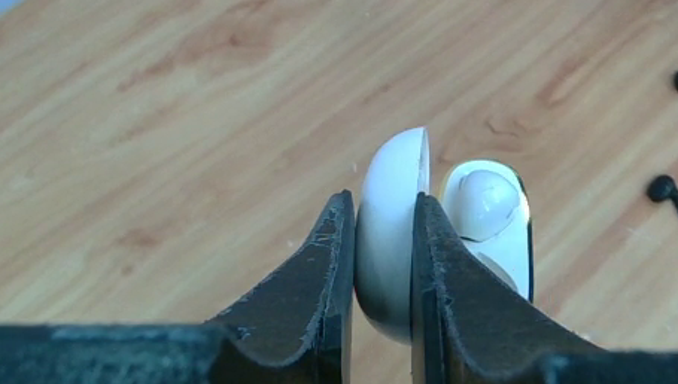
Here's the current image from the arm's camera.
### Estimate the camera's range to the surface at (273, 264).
408 mm.

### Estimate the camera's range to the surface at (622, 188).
395 mm.

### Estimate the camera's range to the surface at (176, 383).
34 mm.

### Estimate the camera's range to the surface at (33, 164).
460 mm.

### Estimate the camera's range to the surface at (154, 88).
472 mm.

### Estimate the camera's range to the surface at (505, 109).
428 mm.

